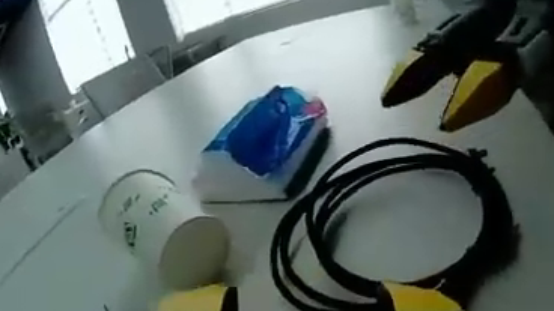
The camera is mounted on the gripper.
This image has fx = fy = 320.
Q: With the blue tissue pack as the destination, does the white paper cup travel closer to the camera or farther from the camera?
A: Farther.
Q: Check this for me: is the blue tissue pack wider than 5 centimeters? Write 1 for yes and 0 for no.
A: 1
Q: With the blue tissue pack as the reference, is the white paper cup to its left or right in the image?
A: Left.
